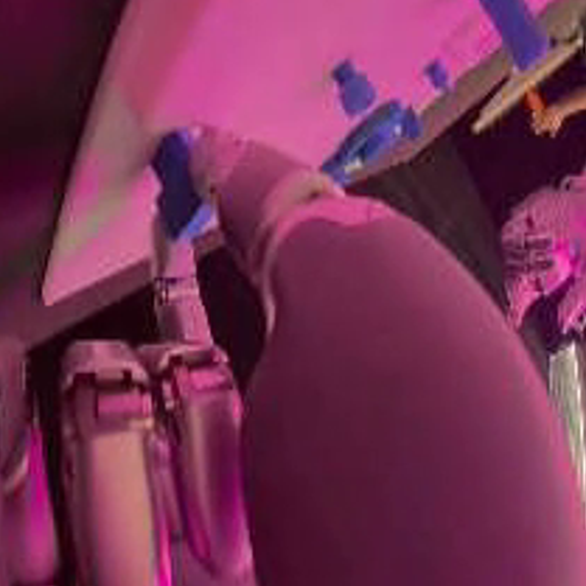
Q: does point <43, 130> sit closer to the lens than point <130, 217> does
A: yes
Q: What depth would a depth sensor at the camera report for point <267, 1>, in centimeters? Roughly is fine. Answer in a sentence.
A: The distance between the lens and point <267, 1> is 7 cm.
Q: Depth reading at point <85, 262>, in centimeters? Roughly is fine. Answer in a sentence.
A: The range from the camera to point <85, 262> is 16 cm.
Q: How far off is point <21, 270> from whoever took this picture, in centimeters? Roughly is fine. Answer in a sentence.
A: Along the camera's viewing axis, point <21, 270> is 13 cm out.
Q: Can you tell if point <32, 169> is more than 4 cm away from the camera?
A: yes
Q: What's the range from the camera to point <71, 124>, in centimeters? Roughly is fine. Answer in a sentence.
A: The distance from the camera to point <71, 124> comes out to 9 cm.
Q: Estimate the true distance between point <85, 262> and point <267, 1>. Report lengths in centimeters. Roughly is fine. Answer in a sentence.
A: A straight line from point <85, 262> to point <267, 1> would be 13 cm long.
